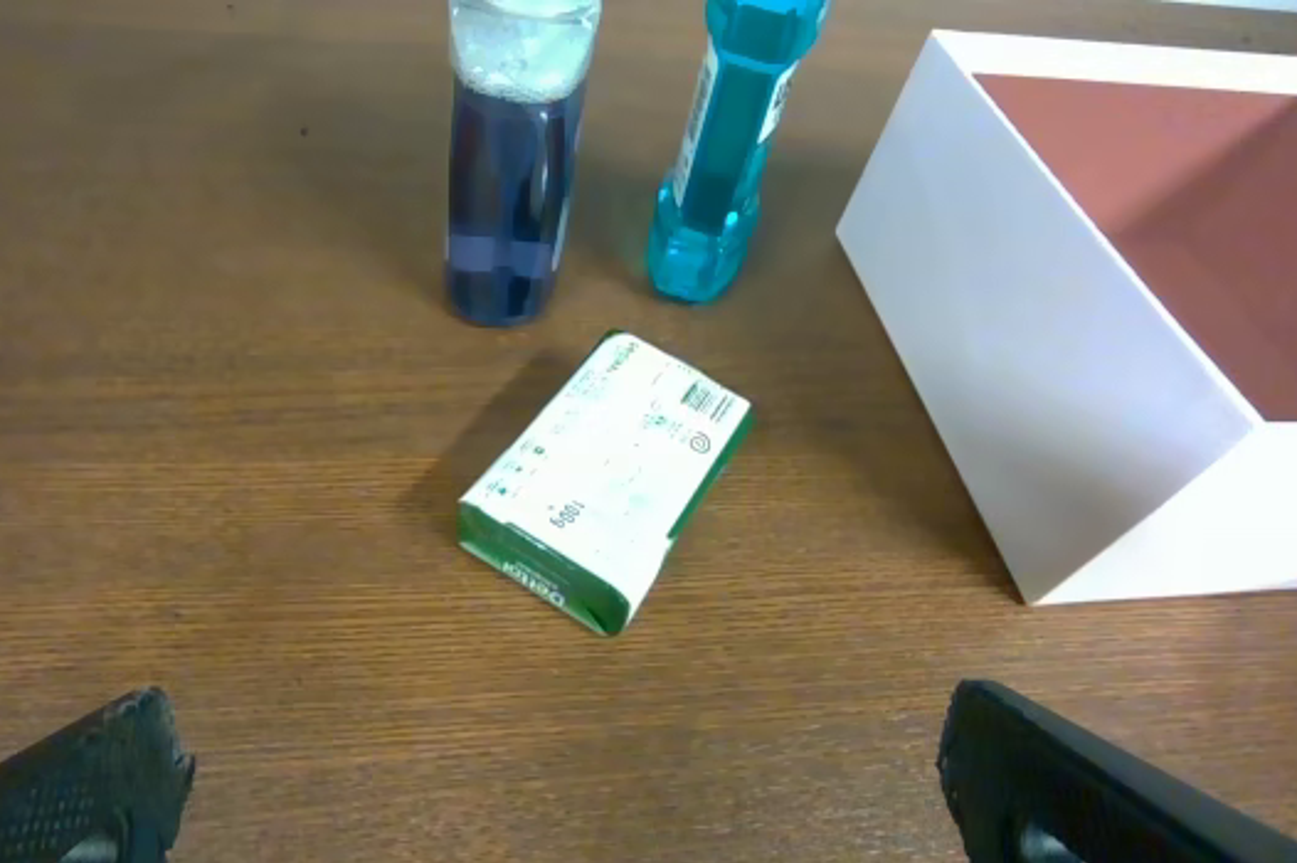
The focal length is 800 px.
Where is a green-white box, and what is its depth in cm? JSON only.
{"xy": [578, 509], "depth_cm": 22.5}
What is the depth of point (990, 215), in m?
0.27
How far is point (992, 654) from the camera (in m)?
0.24
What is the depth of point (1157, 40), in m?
0.57
